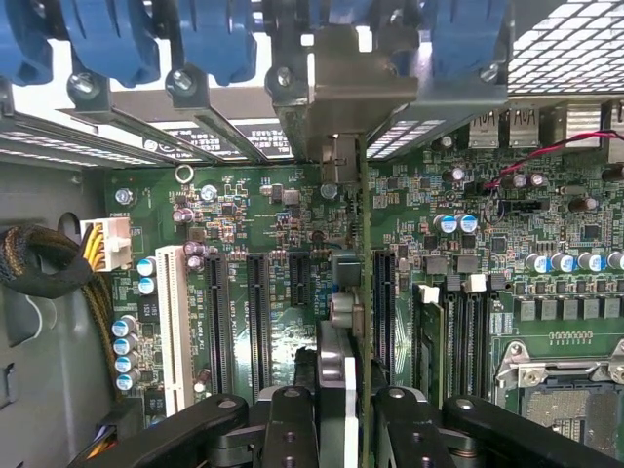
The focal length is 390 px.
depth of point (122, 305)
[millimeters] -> 190mm.
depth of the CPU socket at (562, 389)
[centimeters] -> 19.2cm.
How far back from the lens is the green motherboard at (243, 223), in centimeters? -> 18.7cm.
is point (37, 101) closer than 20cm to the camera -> Yes.
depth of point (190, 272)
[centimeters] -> 18.8cm.
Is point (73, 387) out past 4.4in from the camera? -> Yes.
